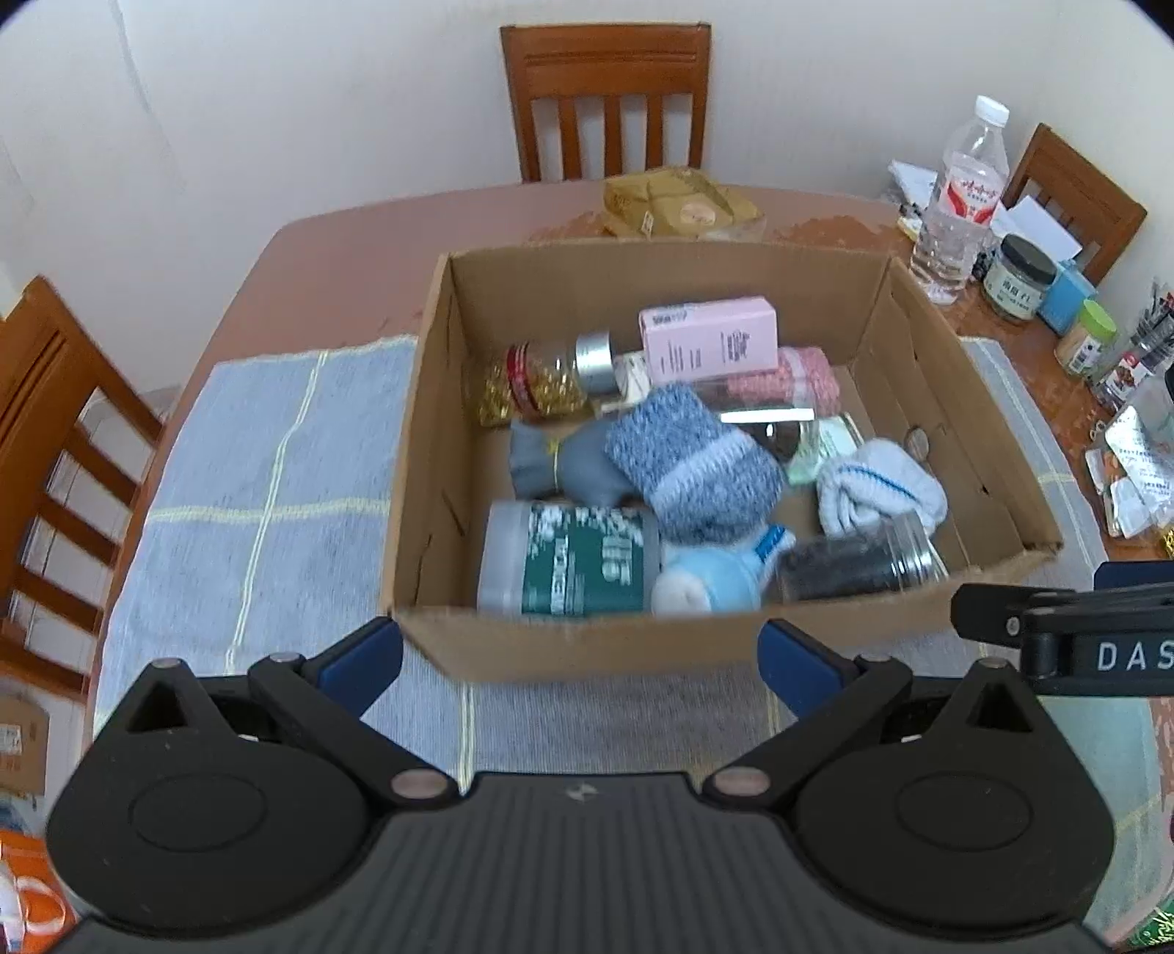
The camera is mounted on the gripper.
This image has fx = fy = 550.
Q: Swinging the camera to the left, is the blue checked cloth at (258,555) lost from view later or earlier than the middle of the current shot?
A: Later.
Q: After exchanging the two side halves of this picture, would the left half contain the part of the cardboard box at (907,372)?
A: Yes.
